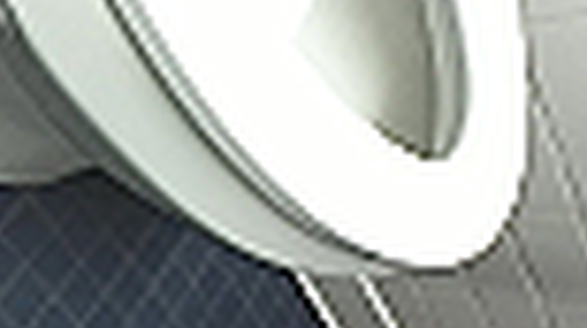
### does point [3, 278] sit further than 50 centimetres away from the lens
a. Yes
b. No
a.

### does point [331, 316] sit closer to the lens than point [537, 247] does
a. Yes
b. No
b.

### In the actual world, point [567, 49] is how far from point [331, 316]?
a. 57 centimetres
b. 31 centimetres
a.

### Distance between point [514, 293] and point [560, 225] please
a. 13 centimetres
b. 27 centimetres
a.

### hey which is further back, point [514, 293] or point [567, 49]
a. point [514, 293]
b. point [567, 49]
a.

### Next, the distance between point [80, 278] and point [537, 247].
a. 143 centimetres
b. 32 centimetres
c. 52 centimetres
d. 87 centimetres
c.

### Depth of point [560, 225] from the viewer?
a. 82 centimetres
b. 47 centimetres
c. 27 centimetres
a.

